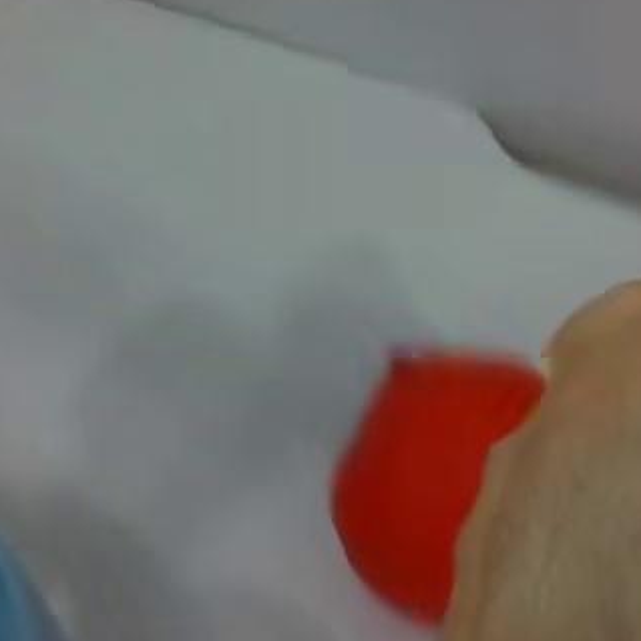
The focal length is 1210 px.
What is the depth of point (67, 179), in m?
0.594
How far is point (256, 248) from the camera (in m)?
0.525
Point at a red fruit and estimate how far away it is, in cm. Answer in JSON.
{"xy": [408, 479], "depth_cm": 35.6}
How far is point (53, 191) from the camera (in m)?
0.591
